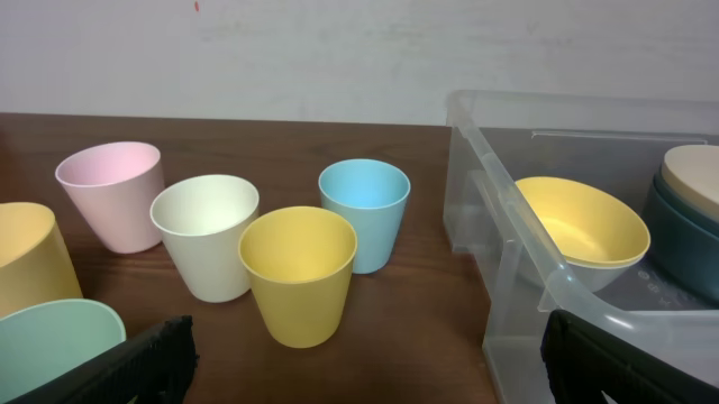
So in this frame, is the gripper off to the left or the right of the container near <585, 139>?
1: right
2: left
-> 2
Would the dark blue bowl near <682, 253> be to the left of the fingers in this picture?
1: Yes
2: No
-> 2
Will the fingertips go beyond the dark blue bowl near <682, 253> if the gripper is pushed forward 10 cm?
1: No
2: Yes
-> 1
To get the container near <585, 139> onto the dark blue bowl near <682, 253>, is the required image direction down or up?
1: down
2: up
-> 1
